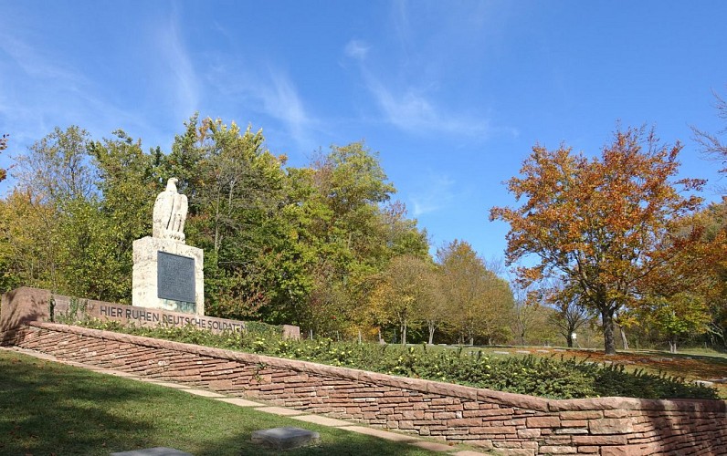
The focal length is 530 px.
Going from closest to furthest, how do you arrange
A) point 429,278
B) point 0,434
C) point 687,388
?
point 0,434 < point 687,388 < point 429,278

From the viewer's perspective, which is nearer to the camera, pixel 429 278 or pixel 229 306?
pixel 229 306

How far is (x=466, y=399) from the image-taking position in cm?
759

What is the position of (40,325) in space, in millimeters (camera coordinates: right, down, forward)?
(-7053, 2125, 11688)

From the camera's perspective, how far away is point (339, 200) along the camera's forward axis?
118ft

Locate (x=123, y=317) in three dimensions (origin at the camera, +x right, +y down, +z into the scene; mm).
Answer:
(-5955, 2235, 13289)

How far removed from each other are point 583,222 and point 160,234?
14553 millimetres

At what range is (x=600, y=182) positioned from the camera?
796 inches

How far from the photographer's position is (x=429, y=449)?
6.86 m

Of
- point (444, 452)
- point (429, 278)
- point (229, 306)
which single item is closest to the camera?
point (444, 452)

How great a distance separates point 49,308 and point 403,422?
355 inches

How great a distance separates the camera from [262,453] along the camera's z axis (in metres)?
5.45

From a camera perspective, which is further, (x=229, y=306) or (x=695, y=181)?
(x=229, y=306)

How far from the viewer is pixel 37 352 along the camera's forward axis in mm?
11336

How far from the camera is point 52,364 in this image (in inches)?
372

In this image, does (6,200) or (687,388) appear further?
(6,200)

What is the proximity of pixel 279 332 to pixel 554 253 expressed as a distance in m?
11.4

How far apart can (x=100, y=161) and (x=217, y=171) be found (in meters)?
6.99

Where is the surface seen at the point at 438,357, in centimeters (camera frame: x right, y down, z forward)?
(129, 221, 916)

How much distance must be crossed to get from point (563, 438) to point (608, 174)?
16099 millimetres

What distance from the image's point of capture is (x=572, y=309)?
39781 millimetres

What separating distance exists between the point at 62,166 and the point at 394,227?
23267mm

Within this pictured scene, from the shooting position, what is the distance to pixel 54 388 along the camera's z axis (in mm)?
7242
